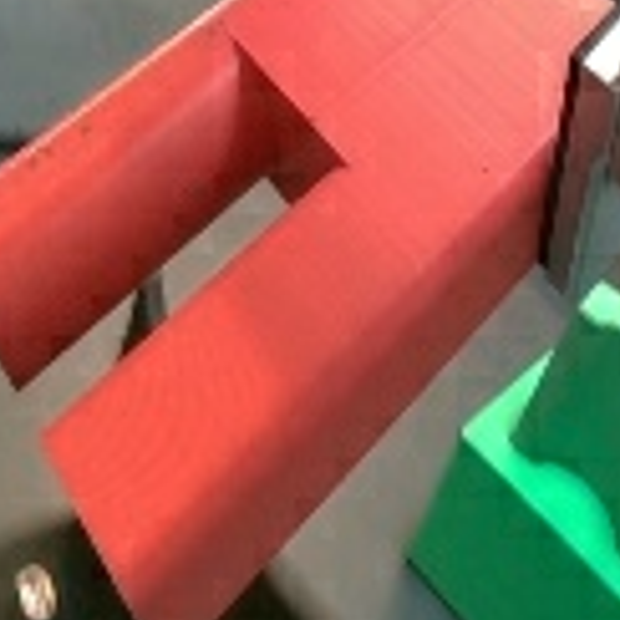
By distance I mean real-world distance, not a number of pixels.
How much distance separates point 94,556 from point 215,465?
16.2 centimetres

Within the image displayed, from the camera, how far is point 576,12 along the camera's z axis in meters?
0.127

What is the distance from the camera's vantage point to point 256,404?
0.101 m

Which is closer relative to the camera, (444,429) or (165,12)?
(444,429)

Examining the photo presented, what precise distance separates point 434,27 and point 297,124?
26 millimetres

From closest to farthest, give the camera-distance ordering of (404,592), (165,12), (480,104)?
(480,104)
(404,592)
(165,12)

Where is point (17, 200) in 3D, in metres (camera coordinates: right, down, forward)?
(-0.043, -0.012, 0.123)

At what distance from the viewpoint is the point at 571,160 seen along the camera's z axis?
11.5 cm

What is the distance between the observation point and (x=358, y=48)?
0.127m

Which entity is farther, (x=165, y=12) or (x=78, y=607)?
(x=165, y=12)

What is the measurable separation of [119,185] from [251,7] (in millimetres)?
32

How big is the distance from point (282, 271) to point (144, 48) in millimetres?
355

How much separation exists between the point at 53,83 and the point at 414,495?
0.748 ft

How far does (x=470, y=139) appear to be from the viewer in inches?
4.60

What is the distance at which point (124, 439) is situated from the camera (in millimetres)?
102

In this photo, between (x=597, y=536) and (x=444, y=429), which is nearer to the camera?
(x=597, y=536)

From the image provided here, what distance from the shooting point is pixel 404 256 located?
0.109 metres

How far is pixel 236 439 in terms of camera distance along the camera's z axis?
100 mm

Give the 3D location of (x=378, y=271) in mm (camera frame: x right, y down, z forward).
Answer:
(10, -4, 109)

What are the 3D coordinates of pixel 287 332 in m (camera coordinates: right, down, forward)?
(-0.003, 0.002, 0.105)

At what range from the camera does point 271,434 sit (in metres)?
0.101

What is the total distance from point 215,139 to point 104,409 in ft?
0.139

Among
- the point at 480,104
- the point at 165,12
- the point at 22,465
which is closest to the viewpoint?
the point at 480,104
